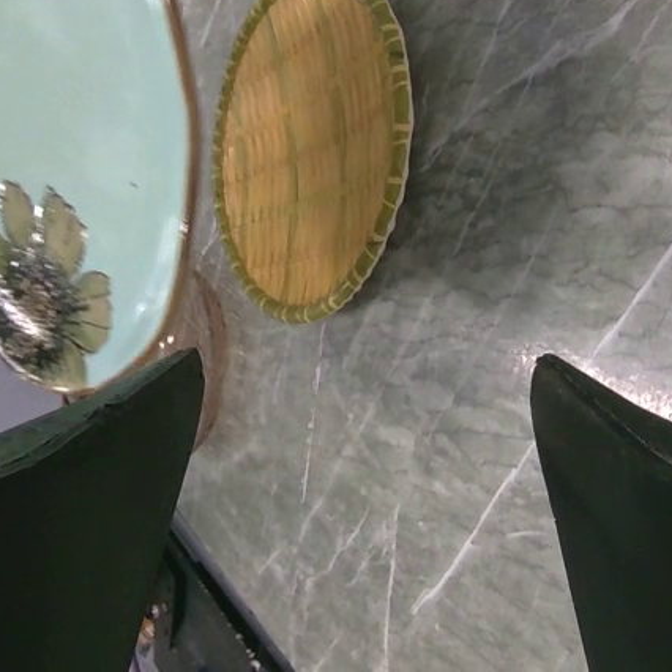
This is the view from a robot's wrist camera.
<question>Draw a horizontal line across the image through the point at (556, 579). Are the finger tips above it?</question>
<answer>Yes.</answer>
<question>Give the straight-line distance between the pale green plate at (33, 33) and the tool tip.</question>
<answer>About 0.159 m.</answer>
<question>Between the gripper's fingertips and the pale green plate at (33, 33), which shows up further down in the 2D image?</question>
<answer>The gripper's fingertips.</answer>
